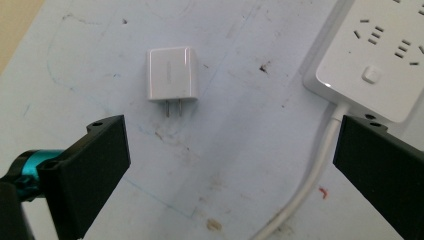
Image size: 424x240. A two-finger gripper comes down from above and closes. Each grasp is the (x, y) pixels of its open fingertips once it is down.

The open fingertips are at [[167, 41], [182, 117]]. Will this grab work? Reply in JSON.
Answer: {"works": true}

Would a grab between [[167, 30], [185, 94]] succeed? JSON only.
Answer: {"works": false, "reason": "finger_hits_object"}

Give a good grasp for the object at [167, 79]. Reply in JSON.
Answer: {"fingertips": [[142, 80], [208, 78]]}

